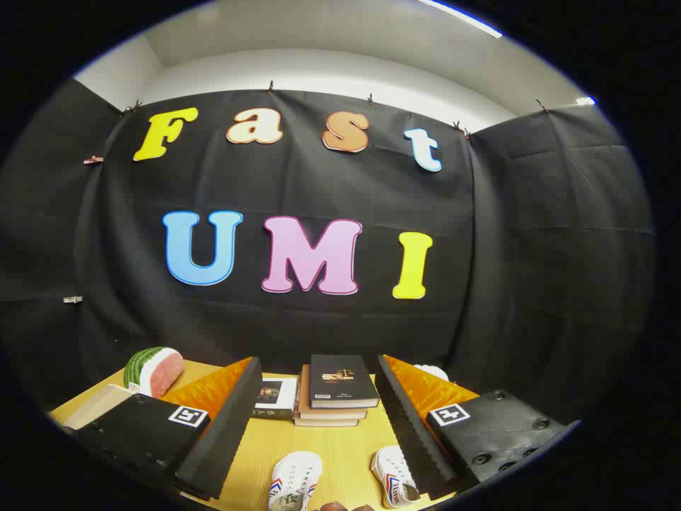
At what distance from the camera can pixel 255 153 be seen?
0.839 metres

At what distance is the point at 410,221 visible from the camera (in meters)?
0.954

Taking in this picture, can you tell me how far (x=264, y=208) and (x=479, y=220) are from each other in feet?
3.300

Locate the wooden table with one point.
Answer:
[345,455]

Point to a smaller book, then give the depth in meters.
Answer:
(274, 397), 0.490 meters

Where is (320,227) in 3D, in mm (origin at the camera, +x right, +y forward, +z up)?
(-74, 886, 124)

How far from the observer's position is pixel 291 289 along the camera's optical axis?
2.835 ft

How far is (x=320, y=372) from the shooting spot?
23.08 inches

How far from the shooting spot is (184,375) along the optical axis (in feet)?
1.897

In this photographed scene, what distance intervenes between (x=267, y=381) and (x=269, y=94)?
1.383 m

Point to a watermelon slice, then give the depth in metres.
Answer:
(154,371), 0.416 metres

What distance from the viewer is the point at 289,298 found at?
0.862 m

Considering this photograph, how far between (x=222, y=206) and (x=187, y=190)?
0.191 meters

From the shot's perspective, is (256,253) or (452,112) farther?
(452,112)

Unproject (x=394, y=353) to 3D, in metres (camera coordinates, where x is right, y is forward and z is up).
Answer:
(0.251, 0.941, -0.501)

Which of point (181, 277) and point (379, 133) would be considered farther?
point (379, 133)

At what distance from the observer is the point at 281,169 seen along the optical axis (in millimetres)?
859

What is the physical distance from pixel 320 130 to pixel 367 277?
2.522 feet

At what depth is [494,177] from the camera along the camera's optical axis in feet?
3.074
